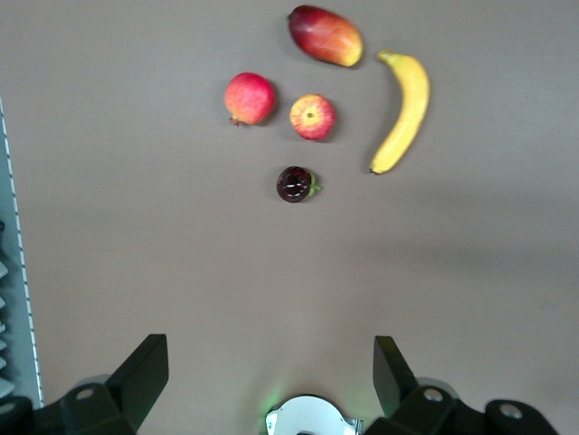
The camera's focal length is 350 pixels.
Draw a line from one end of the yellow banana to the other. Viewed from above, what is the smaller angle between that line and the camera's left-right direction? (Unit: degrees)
89°.
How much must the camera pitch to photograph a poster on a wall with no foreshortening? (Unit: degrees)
74°.
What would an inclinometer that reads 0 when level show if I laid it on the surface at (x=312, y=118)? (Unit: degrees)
2°.
